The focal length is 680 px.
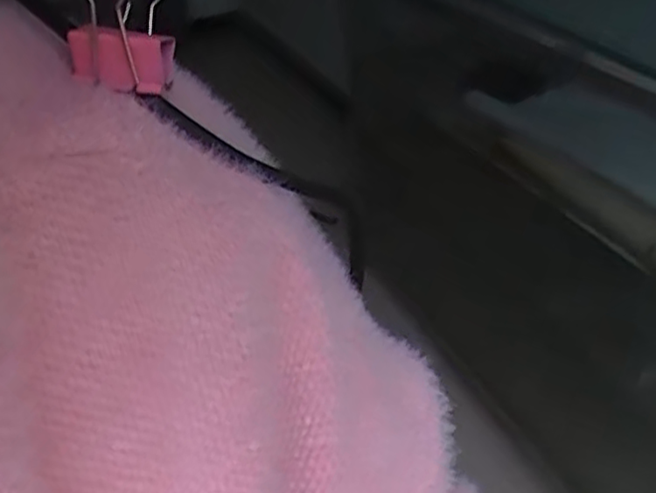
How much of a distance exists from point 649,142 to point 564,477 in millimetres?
795

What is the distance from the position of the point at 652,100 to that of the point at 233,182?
0.781 metres

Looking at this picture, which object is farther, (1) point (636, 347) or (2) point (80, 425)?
(1) point (636, 347)

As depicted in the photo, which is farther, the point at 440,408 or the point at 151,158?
the point at 440,408

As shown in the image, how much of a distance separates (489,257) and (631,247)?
38.2 centimetres

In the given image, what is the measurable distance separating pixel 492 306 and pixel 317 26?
0.669 metres

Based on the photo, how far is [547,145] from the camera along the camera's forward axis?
1.051 meters

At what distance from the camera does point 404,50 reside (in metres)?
1.213

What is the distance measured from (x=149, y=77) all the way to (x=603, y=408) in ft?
4.083

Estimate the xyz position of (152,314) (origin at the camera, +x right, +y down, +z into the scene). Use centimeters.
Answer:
(-4.3, 1.7, 16.5)

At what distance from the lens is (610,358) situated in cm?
117.7

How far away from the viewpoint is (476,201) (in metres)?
1.256

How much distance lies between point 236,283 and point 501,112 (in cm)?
102.8

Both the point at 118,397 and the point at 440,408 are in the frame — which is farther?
the point at 440,408

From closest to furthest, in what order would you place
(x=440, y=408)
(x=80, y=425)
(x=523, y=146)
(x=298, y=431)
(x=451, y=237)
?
1. (x=80, y=425)
2. (x=298, y=431)
3. (x=440, y=408)
4. (x=523, y=146)
5. (x=451, y=237)

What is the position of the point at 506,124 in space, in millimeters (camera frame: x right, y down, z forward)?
(293, -199, 1120)

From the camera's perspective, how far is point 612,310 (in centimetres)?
110.1

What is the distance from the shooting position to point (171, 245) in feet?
0.547

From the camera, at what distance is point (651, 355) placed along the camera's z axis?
1078mm

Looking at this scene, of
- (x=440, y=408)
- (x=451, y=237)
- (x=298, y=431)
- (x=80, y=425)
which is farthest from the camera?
(x=451, y=237)

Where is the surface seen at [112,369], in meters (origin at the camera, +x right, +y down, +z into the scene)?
(-0.051, 0.029, 0.161)

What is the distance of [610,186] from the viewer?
0.962m

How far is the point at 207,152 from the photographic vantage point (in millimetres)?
180
